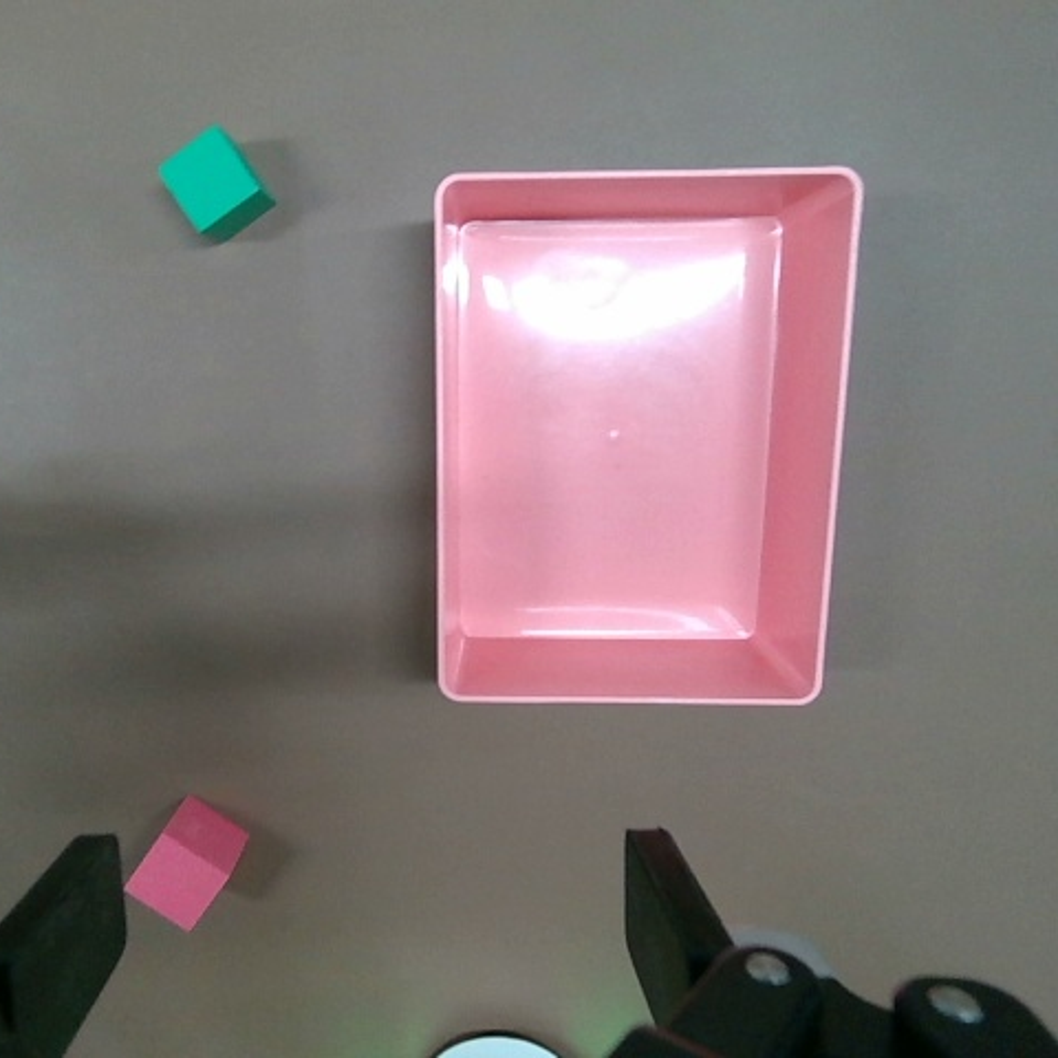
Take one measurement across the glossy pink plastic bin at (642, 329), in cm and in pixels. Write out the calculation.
True size: about 31.9 cm
Edge pixels: (649, 173), (649, 699)
Apparent size = 699 - 173 = 526 px
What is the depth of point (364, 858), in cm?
68.5
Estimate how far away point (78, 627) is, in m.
0.661
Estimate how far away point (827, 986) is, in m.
0.105
